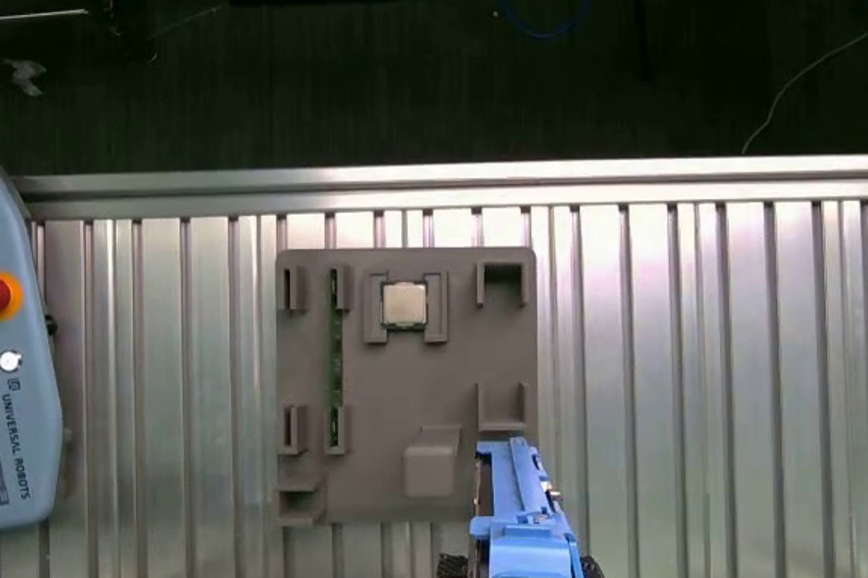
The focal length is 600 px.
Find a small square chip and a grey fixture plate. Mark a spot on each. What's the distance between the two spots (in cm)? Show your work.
Small square chip: at (403, 305), depth ≈ 45.9 cm
Grey fixture plate: at (409, 399), depth ≈ 46.9 cm
Difference across the image ≈ 7.3 cm
Depth difference = 46.9 - 45.9 = 1.0 cm
Distance = √(difference across the image² + depth difference²) = √(7.3² + 1.0²) = 7.4 cm
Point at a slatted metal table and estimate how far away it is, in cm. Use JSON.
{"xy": [755, 385], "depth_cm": 48.1}
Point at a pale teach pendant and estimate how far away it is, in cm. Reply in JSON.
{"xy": [23, 399], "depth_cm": 43.9}
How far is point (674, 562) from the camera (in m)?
0.477
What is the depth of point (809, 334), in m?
0.482
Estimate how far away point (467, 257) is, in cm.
47.3
